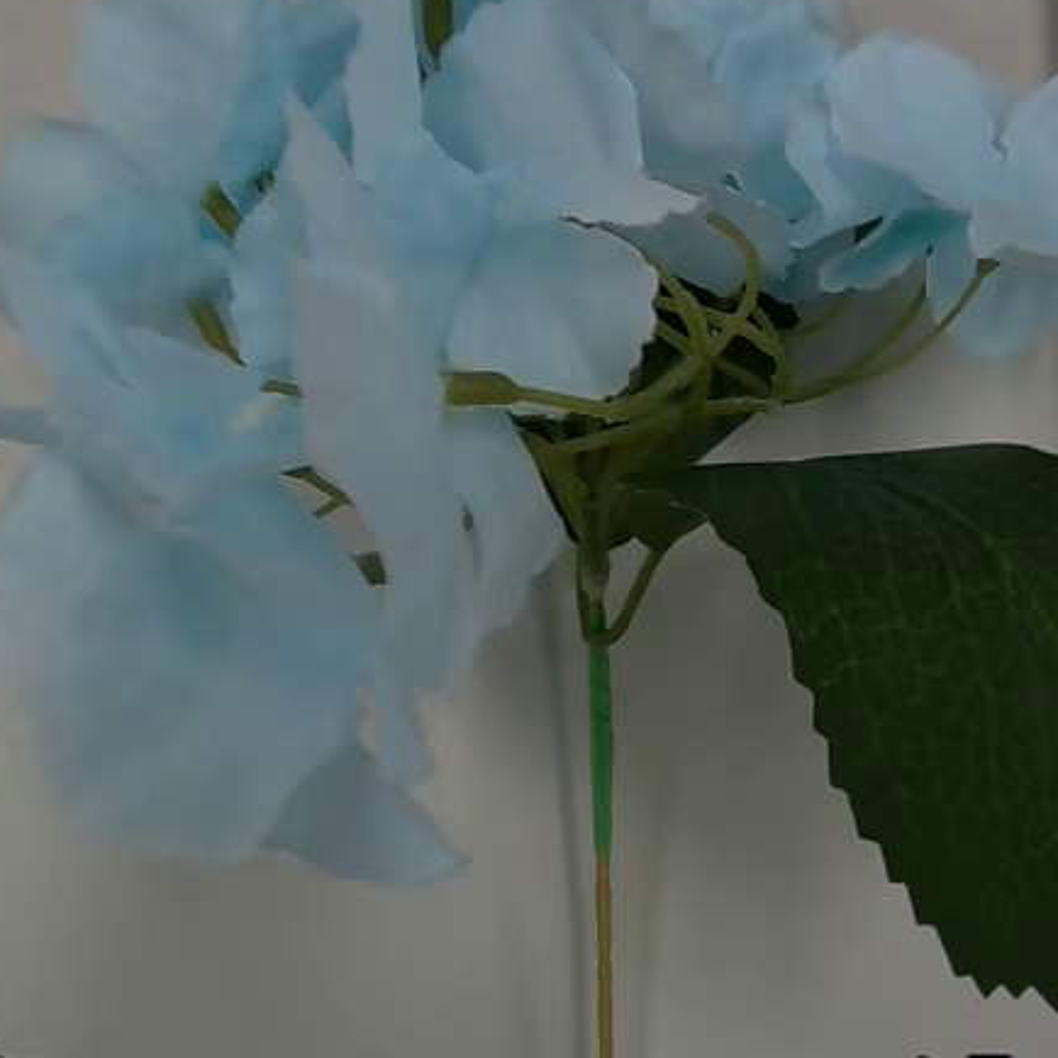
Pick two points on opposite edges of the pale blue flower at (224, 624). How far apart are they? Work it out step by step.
Real span ~ 3.6 cm
Endpoints: (198, 860), (240, 487)
Span in the image = sqrt((240 - 198)**2 + (860 - 487)**2) = 375 px
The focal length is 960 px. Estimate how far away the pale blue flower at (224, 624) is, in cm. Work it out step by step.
Depth = focal length * real span / span in the image = 960 * 3.6 / 375 = 9.2 cm
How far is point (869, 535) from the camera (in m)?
0.103
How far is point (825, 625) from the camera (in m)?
0.092
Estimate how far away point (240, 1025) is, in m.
0.203
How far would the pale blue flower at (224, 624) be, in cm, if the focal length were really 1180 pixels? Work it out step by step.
Depth = focal length * real span / span in the image = 1180 * 3.6 / 375 = 11.3 cm
